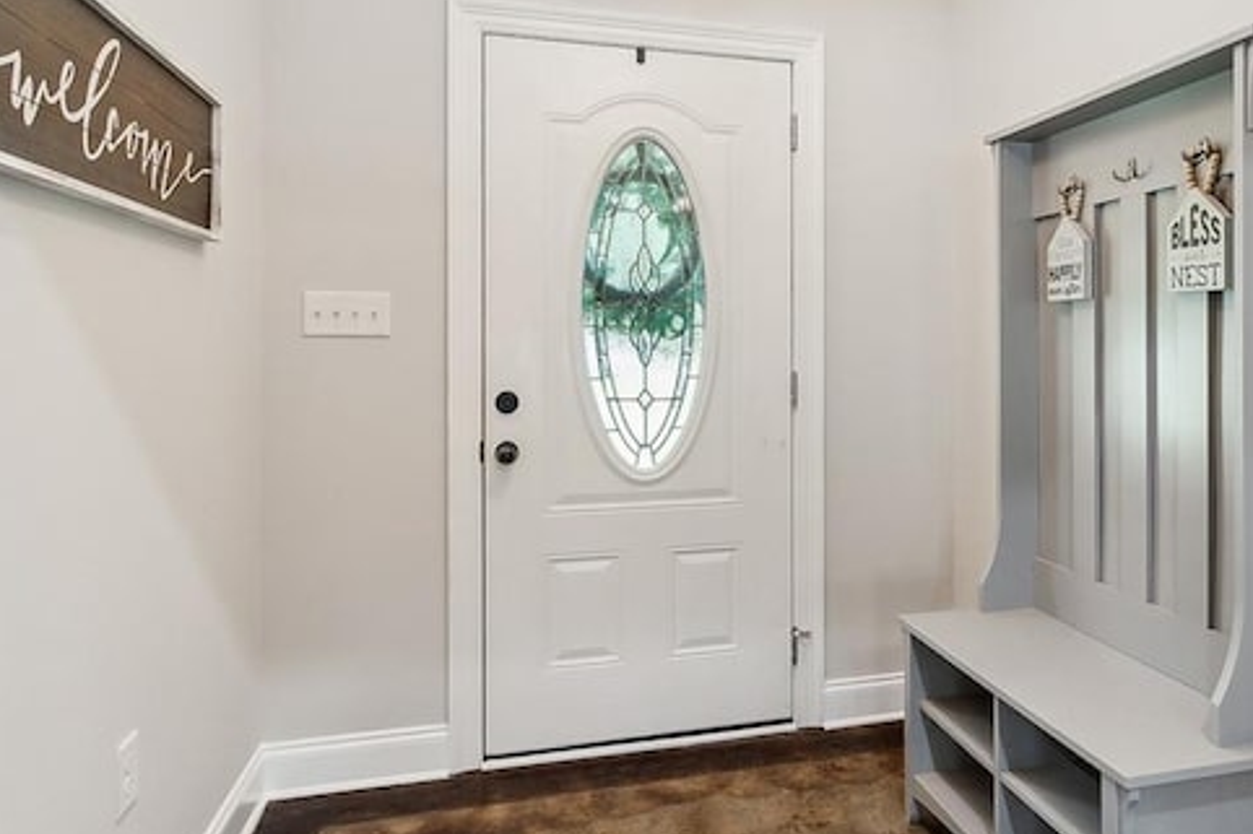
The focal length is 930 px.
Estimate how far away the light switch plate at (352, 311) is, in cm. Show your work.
Edges: (302, 315), (391, 315)
Real size ≈ 23.3 cm
Apparent size = 391 - 302 = 89 px
Depth = focal length × real size / apparent size = 930 × 23.3 / 89 = 243.5 cm
